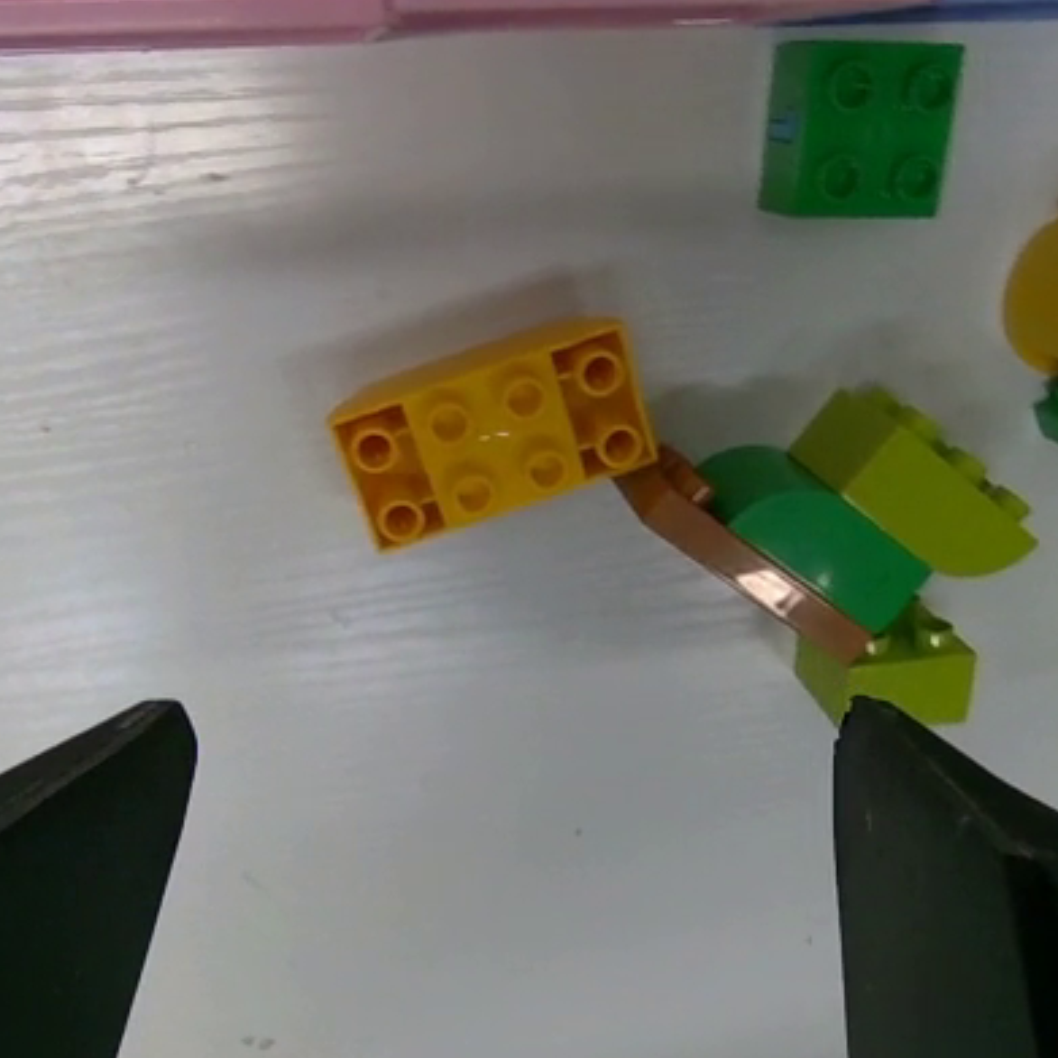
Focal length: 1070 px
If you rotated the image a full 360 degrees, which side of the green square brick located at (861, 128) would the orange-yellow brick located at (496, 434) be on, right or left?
left
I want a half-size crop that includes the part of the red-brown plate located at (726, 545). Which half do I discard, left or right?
left
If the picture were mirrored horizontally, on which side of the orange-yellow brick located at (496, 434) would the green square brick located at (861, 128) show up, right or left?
left
